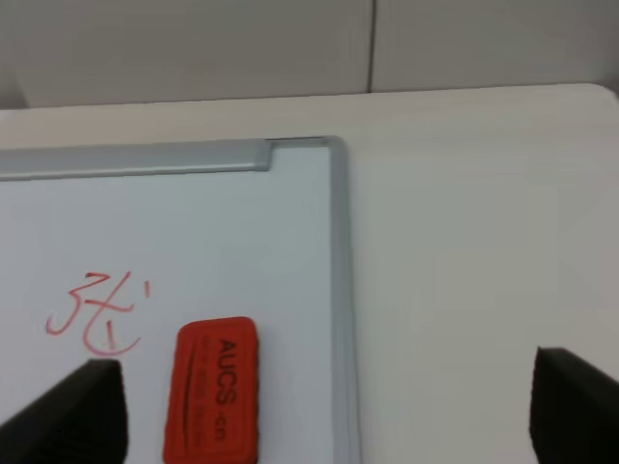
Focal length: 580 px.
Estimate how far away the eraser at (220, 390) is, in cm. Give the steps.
Real size ≈ 5.7 cm
Opposite edges: (170, 390), (257, 390)
Apparent size = 257 − 170 = 87 px
Distance = focal length × real size / apparent size = 580 × 5.7 / 87 = 38.0 cm
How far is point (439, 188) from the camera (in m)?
0.541
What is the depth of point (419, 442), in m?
0.375
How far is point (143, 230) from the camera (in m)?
0.527
